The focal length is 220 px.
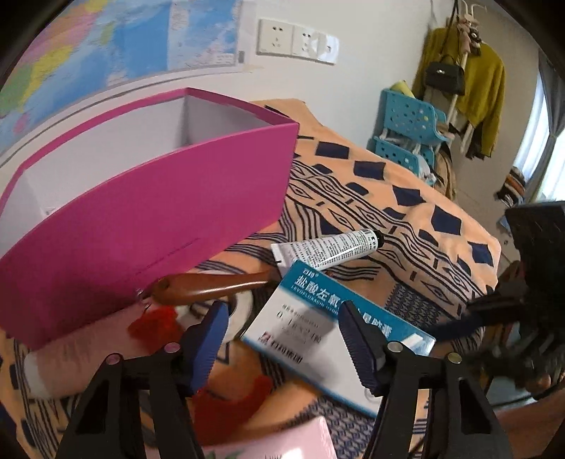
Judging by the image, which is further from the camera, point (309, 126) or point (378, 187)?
point (309, 126)

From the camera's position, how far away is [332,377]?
0.11 m

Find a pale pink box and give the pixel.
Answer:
[283,441]

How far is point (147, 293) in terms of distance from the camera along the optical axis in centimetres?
12.3

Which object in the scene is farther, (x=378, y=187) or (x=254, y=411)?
(x=378, y=187)

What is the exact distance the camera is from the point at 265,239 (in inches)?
7.93

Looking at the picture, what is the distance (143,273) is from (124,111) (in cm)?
24.8

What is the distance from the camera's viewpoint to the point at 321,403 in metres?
0.11

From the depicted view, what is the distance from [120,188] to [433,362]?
0.16 metres

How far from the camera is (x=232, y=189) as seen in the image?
0.15 meters

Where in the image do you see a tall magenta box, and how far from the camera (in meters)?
(148, 212), 0.109 meters

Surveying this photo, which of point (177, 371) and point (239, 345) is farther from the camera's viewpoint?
point (239, 345)

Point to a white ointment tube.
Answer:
(328, 249)

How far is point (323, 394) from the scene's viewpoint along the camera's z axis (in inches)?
4.66

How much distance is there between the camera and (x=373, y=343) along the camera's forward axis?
76 millimetres

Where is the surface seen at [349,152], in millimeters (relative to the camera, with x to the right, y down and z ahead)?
(121, -176, 358)

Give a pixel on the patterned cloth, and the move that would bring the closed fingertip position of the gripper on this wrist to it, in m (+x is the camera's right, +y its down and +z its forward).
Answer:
[406, 212], offset (0.166, -0.083, 0.126)

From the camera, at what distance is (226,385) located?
0.12m

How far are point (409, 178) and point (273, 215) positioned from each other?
0.28 metres

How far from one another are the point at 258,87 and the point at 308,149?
18.4 cm

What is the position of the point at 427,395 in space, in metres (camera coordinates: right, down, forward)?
(0.112, 0.114, 0.112)

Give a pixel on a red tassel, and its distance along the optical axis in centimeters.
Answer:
(155, 323), 10.9 centimeters
